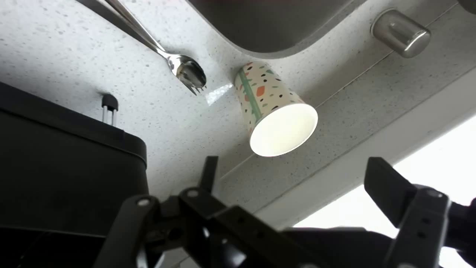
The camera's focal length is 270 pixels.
The paper cup — how long is it?
4.8 inches
Camera-to-paper cup range?
12.3 inches
3.7 inches wide hole, the paper cup pass or not
Yes
Estimate the camera's range to the spoon.
13.0 inches
